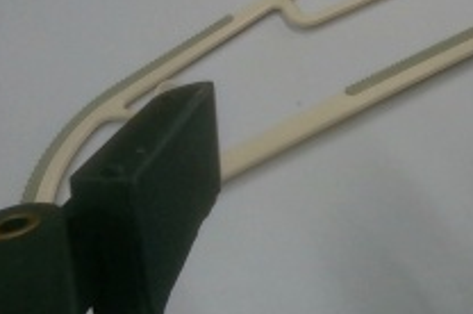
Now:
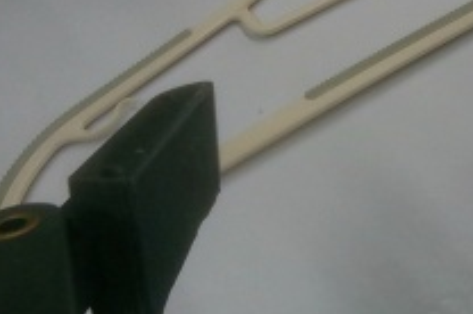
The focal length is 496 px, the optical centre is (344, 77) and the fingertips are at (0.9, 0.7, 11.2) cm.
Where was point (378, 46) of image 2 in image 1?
[421, 46]
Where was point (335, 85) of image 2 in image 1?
[378, 81]
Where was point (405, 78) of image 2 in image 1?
[447, 80]
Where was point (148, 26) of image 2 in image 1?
[190, 9]
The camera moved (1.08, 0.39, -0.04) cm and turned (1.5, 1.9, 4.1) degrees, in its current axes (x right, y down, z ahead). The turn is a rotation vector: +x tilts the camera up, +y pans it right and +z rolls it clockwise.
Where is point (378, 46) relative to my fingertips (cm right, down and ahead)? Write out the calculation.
In image 1: (421, 46)
Lens distortion: small
Corrected for the turn = (421, 46) rotated by (-1.5, -1.9, -4.1) degrees = (402, 54)
Disparity in x = 402 - 378 = 24 px
Pixels from centre = 402 - 344 = 58 px
Depth = (focal length × move right - pixels from centre × move ahead) / disparity = (496 × 1.08 - 58 × (-0.04)) / 24 = (535.68 - (-2.32)) / 24 = 538 / 24 = 22.4 cm
Right of the camera = (x - centre x) × depth / focal length = (378 - 344) × 22.4 / 496 = 1.5 cm
Down from the camera = (y - centre y) × depth / focal length = (46 - 77) × 22.4 / 496 = -1.4 cm
From the fingertips = (right, down, depth) - fingertips = (1.5, -1.4, 22.4) - (0.9, 0.7, 11.2) = (0.6, -2.1, 11.2) cm
Between the fingers? no
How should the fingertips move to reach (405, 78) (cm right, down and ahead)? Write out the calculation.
In image 1: (447, 80)
Lens distortion: small
Corrected for the turn = (447, 80) rotated by (-1.5, -1.9, -4.1) degrees = (430, 86)
Disparity in x = 430 - 405 = 25 px
Pixels from centre = 430 - 344 = 86 px
Depth = (focal length × move right - pixels from centre × move ahead) / disparity = (496 × 1.08 - 86 × (-0.04)) / 25 = (535.68 - (-3.44)) / 25 = 539.12 / 25 = 21.6 cm
Right of the camera = (x - centre x) × depth / focal length = (405 - 344) × 21.6 / 496 = 2.7 cm
Down from the camera = (y - centre y) × depth / focal length = (78 - 77) × 21.6 / 496 = 0.0 cm
From the fingertips = (right, down, depth) - fingertips = (2.7, 0.0, 21.6) - (0.9, 0.7, 11.2) = (1.8, -0.7, 10.4) cm
Between the fingers? no
